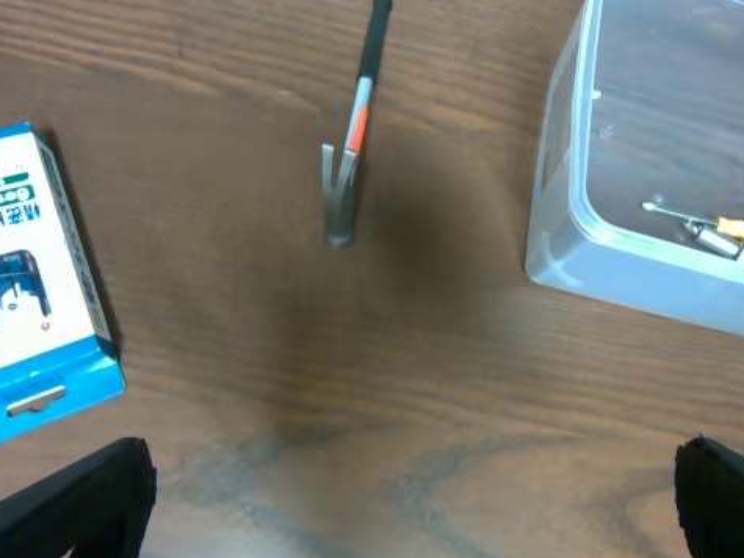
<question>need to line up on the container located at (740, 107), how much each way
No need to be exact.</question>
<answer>right by 228 millimetres, then up by 23 millimetres</answer>
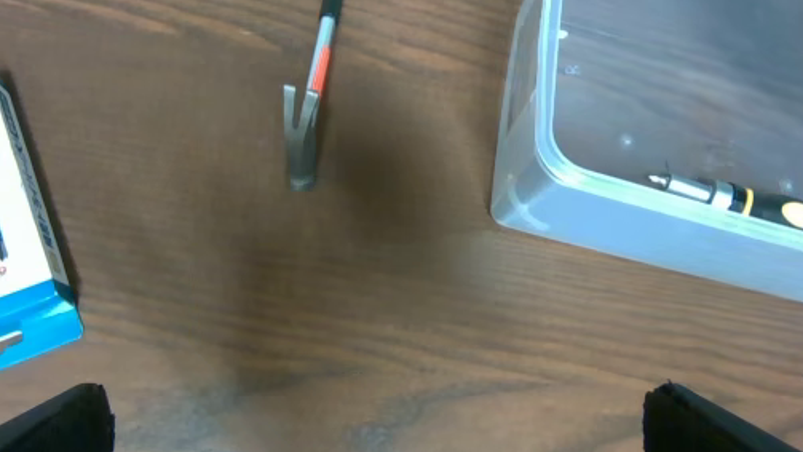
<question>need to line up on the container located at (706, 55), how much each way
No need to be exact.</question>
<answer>right by 225 millimetres, then up by 18 millimetres</answer>
